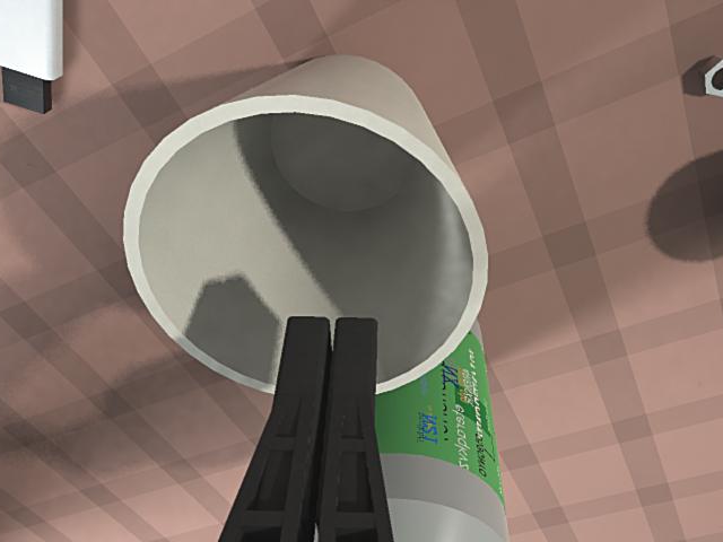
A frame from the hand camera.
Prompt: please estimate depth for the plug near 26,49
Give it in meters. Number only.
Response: 0.17

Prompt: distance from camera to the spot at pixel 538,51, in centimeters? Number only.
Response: 16

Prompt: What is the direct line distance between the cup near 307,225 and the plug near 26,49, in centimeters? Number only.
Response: 9

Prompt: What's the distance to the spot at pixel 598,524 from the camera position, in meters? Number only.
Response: 0.29

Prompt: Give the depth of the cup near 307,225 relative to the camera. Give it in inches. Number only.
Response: 7

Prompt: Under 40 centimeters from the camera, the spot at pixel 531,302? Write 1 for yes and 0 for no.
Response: 1

